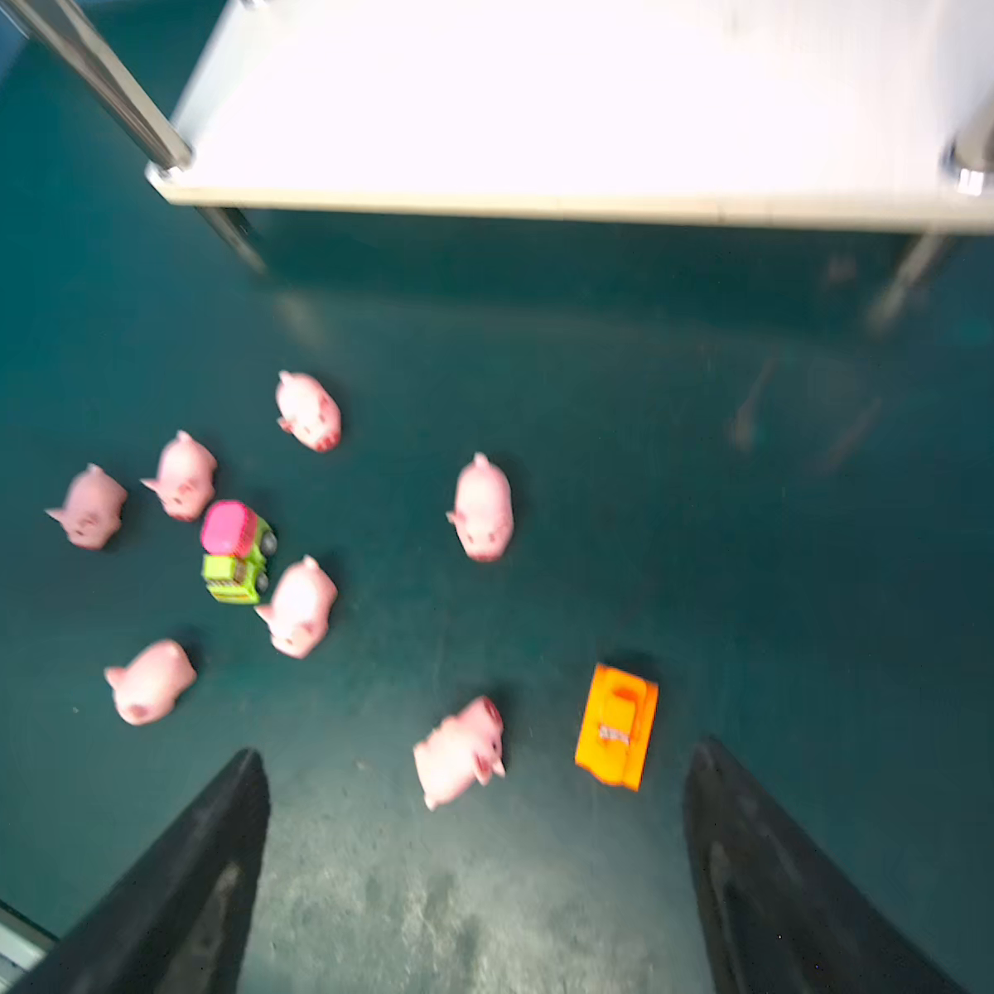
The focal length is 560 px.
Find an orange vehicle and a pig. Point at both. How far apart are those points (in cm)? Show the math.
Orange vehicle: pixel (620, 712), depth: about 24.7 cm
Pig: pixel (460, 754), depth: about 25.5 cm
Gap in the image plane: about 7.4 cm
Depth gap = 25.5 - 24.7 = 0.8 cm
Straight-line distance = sqrt(gap in the image plane^2 + depth gap^2) = sqrt(7.4^2 + 0.8^2) = 7.4 cm
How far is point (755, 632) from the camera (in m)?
0.267
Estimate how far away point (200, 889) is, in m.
0.075
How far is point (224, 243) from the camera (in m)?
0.452
